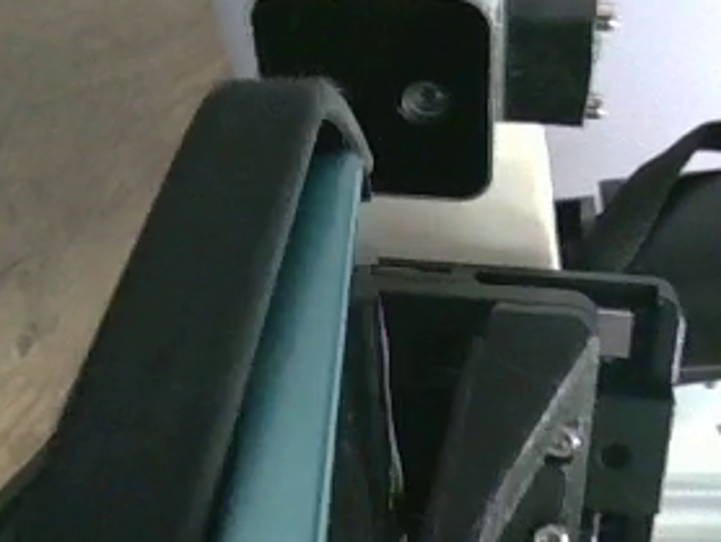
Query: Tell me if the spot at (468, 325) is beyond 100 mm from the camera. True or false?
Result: true
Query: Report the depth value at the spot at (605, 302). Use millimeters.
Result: 207 mm
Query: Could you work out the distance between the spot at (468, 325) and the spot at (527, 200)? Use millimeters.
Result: 28 mm
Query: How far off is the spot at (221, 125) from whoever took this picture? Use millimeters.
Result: 91 mm
